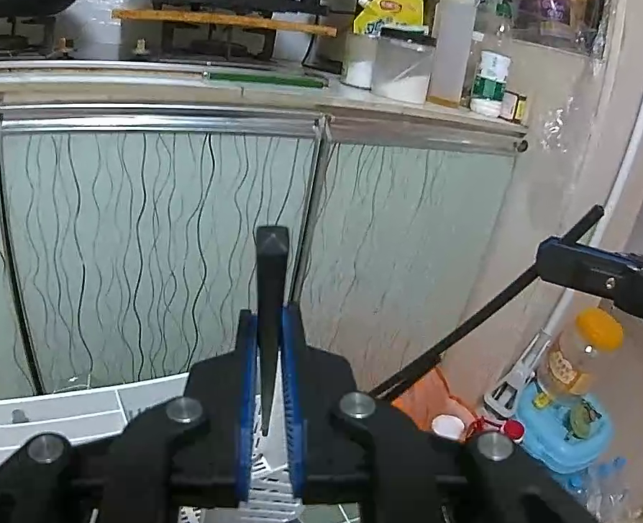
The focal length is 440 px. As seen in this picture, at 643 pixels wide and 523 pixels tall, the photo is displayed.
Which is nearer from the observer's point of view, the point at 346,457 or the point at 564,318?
the point at 346,457

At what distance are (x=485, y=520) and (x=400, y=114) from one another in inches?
25.67

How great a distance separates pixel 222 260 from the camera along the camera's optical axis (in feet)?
2.177

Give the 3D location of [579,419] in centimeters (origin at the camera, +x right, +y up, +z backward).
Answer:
(57.0, -35.3, -80.8)

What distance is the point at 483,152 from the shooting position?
0.761 meters

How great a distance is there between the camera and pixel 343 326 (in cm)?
82.2

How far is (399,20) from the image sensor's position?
2.739 ft

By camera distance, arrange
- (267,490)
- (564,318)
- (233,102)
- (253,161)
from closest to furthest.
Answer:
(267,490) < (233,102) < (253,161) < (564,318)

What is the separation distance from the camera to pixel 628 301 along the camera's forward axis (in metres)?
0.163

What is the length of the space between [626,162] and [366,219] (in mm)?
527

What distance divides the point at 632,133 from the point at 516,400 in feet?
1.911

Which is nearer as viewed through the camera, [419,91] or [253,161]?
[253,161]

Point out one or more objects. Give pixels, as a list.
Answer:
- black chopstick (271, 285)

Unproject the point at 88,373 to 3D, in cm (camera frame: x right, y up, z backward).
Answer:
(-39.6, -20.4, -67.5)

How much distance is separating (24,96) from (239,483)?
56.2 centimetres

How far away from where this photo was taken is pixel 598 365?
2.631 ft

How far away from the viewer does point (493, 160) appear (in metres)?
0.779

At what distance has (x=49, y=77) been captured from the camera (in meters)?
0.446
